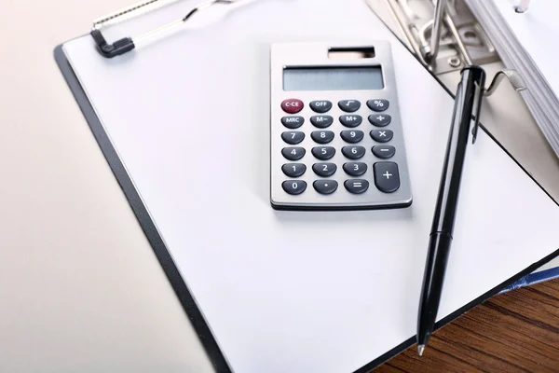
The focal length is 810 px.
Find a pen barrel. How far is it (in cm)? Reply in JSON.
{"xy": [457, 148], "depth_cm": 37.5}
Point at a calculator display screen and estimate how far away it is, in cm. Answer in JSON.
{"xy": [333, 78], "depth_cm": 40.4}
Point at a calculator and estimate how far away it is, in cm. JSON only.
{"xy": [335, 129], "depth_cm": 38.5}
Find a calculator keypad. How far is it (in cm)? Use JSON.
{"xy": [348, 151], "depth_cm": 37.5}
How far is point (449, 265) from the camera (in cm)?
35.4
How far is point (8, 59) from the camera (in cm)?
42.4
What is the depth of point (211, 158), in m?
0.38
